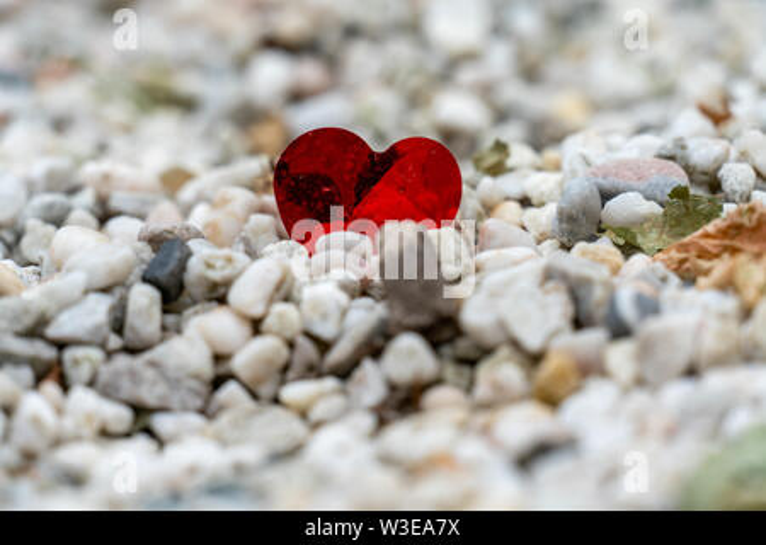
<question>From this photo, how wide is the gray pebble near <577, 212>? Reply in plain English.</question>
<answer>0.8 cm wide.</answer>
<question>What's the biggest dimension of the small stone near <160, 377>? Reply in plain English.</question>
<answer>Approximately 1.8 cm.</answer>
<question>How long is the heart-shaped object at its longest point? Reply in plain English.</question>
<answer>It measures roughly 3.2 cm.</answer>
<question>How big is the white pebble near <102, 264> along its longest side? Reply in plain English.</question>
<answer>Somewhere around 1.1 cm.</answer>
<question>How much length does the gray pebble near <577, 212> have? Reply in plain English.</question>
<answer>It comes to about 1.2 cm.</answer>
